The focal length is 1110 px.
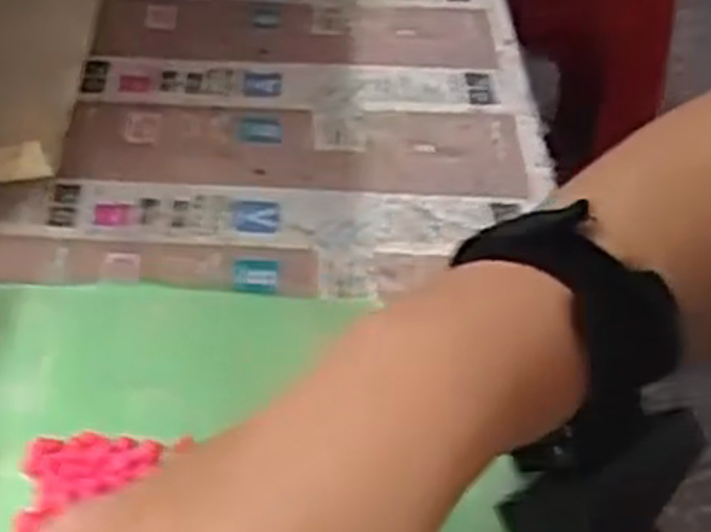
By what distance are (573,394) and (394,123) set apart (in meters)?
0.215

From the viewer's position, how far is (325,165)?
0.496 metres

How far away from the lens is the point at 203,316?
0.428 m

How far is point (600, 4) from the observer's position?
3.747ft

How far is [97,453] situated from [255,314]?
8.5cm

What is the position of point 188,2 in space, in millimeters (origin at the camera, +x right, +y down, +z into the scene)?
(-87, -138, 570)

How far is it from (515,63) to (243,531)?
333 millimetres

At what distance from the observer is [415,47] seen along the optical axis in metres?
0.553

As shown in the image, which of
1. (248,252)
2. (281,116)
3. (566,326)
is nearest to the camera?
(566,326)

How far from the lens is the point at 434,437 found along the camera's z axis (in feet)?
0.962

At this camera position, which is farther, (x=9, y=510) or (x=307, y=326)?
(x=307, y=326)

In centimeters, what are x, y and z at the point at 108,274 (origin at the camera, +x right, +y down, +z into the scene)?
(-10.0, 0.4, 44.7)

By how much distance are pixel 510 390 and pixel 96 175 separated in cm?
24.3

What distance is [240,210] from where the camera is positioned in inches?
18.67

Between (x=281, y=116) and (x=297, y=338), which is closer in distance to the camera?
(x=297, y=338)

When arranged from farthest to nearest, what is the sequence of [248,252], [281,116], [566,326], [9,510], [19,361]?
[281,116] → [248,252] → [19,361] → [9,510] → [566,326]

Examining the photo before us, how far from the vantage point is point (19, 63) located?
0.506 metres

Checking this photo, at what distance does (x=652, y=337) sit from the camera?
0.347m

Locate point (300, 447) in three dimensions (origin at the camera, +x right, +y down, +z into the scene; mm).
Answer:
(-14, 45, 289)

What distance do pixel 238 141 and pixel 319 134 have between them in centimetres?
3.8

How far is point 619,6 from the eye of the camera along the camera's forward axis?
1129 mm

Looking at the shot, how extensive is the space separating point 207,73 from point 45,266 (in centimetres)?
14.1

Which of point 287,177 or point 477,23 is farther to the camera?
point 477,23
